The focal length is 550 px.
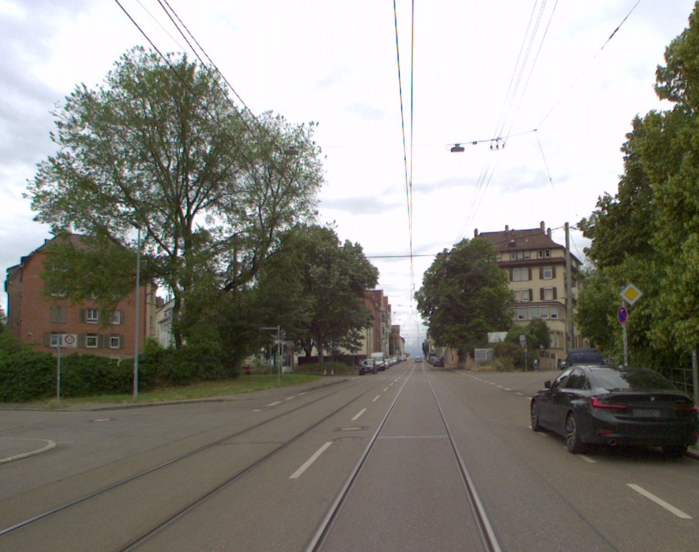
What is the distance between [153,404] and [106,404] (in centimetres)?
367

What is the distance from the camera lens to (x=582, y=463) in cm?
736

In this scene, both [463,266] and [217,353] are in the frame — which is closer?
[217,353]

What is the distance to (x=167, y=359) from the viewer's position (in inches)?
1211

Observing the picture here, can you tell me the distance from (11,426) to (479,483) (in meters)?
14.6

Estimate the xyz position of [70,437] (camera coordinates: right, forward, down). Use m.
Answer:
(-6.02, 12.57, 3.55)

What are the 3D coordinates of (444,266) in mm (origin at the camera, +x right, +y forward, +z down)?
(12905, 73637, -1142)

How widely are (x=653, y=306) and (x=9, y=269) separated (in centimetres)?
8403

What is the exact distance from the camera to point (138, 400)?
81.9 ft

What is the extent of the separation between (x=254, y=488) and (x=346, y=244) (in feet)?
188

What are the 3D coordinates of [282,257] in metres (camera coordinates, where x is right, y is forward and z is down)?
(-4.06, 36.51, -1.04)

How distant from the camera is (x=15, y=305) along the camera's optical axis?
78643 millimetres

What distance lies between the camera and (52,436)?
42.6 ft

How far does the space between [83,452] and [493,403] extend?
12215mm

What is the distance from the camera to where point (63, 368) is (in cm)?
2951

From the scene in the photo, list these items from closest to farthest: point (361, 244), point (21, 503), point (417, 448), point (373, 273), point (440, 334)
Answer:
point (21, 503) < point (417, 448) < point (373, 273) < point (361, 244) < point (440, 334)

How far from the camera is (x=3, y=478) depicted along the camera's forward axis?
8112 millimetres

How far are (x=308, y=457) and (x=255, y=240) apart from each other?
23.5 metres

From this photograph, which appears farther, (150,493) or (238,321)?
(238,321)

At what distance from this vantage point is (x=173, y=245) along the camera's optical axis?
35751 mm

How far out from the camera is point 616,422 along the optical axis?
743cm

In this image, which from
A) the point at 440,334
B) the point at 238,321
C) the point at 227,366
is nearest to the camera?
the point at 238,321

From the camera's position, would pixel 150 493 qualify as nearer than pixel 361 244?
Yes
